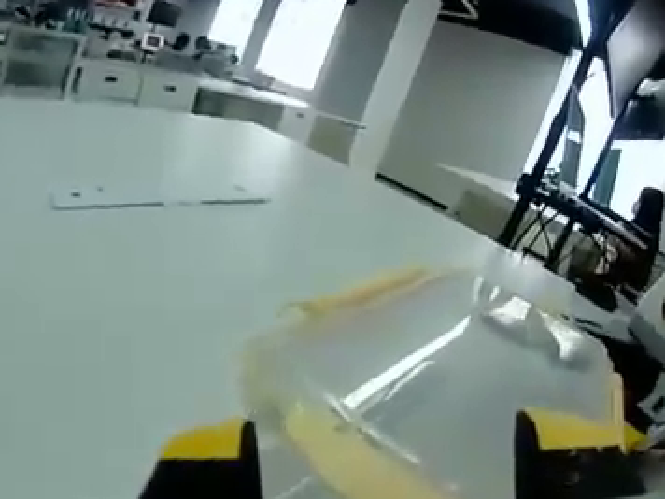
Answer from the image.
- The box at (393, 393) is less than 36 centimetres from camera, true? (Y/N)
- Y.
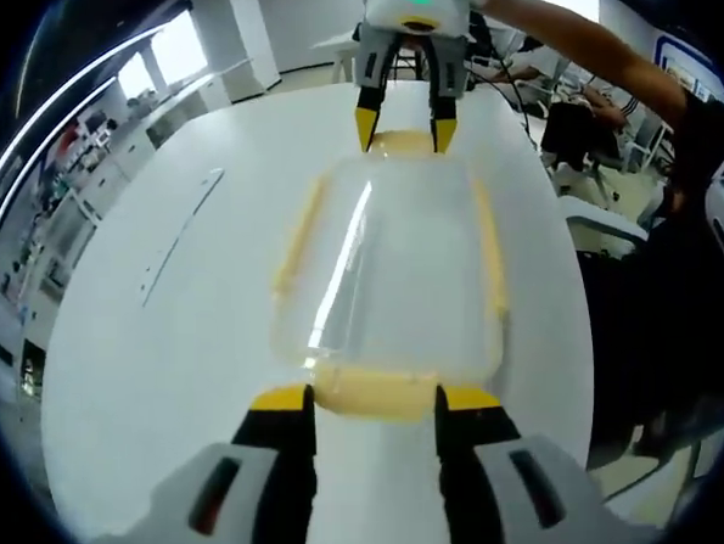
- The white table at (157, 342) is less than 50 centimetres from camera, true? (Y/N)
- Y.
